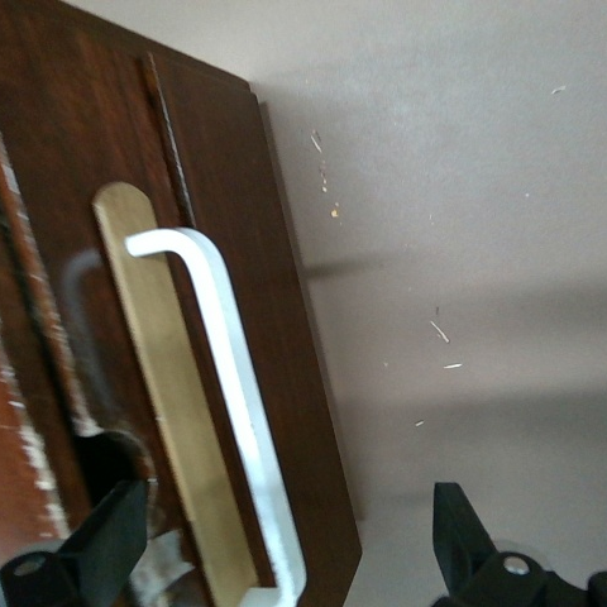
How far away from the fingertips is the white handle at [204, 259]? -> 8.5 cm.
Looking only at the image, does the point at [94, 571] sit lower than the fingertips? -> Yes.
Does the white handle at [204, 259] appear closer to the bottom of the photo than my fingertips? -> No.
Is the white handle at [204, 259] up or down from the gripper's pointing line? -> Up.
